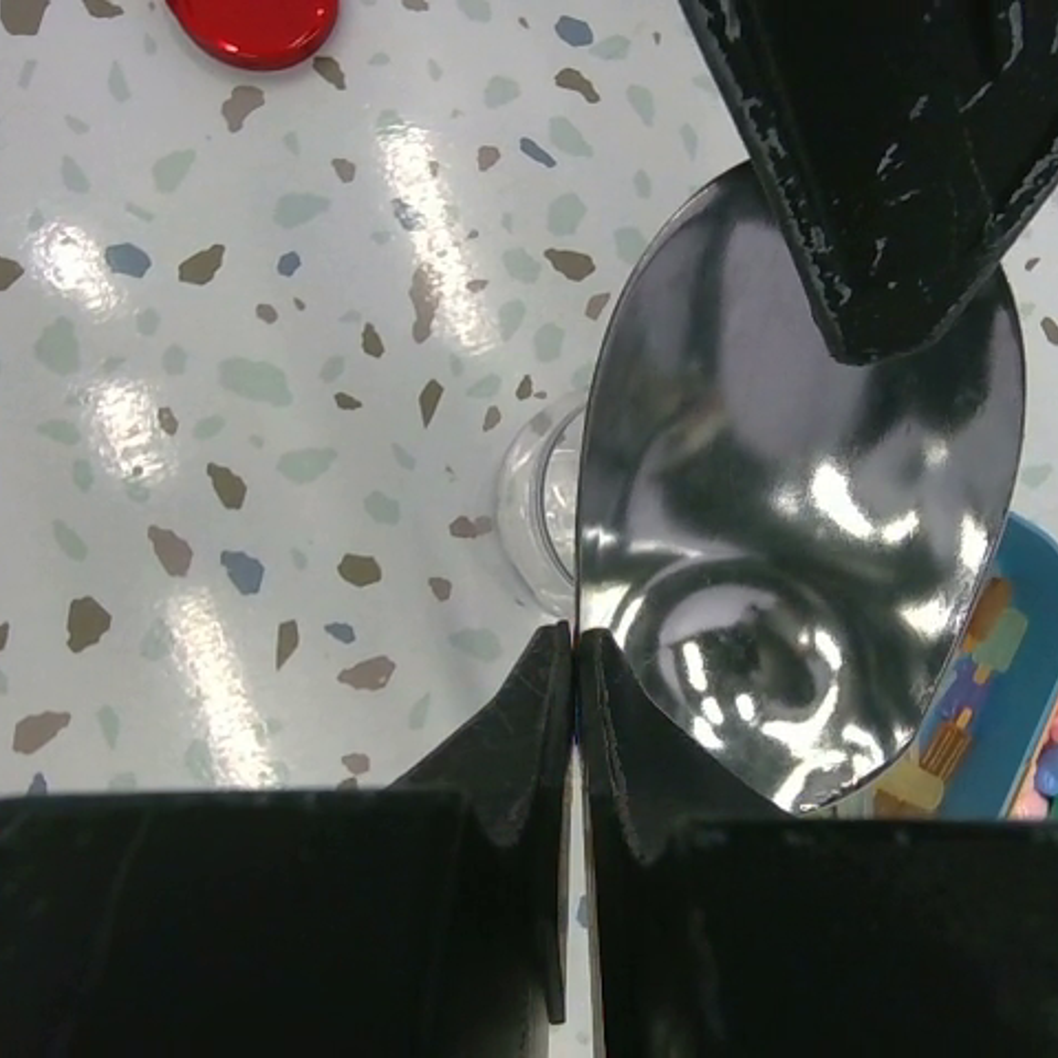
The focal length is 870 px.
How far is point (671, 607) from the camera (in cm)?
14.1
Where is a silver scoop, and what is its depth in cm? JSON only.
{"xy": [790, 508], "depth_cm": 13.1}
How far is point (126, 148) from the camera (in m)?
0.315
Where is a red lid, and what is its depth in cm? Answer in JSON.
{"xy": [254, 34], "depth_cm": 32.0}
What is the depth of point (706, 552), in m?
0.136
